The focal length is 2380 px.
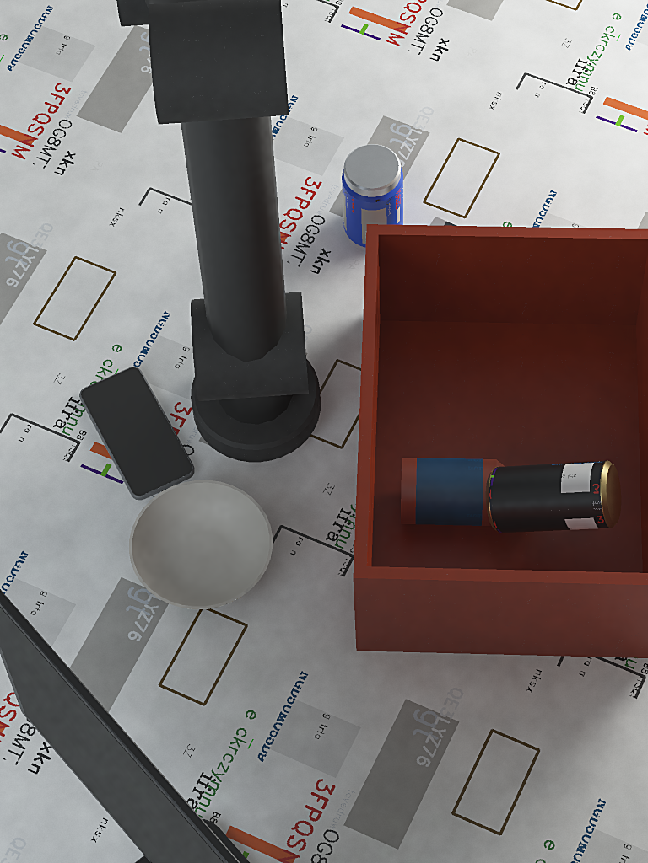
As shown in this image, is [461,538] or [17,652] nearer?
[17,652]

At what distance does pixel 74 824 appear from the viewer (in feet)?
7.57

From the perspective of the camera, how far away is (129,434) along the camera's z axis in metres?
2.50

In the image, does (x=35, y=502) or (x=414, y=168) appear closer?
(x=35, y=502)

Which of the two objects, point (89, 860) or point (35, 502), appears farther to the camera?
point (35, 502)

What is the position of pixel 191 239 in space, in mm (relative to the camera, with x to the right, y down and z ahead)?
(-147, -212, 2632)

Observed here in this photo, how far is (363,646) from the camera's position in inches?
93.56

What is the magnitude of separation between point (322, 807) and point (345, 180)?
26.58 inches

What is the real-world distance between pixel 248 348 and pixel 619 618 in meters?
0.45

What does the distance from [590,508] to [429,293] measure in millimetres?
341

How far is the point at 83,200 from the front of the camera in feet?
8.73

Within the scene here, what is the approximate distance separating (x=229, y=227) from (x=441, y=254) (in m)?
0.35

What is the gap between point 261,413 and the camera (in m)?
2.46

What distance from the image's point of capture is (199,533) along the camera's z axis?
2.45 m

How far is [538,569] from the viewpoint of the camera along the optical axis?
242.1 cm

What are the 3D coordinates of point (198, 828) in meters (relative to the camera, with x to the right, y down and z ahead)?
(-0.097, 0.306, 1.834)

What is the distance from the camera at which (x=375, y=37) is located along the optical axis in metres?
2.76
